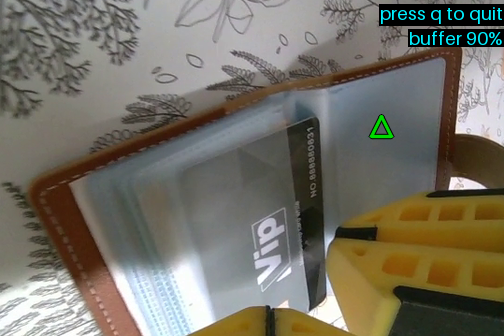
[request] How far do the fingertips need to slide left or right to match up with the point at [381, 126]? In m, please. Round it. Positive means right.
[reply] +0.04
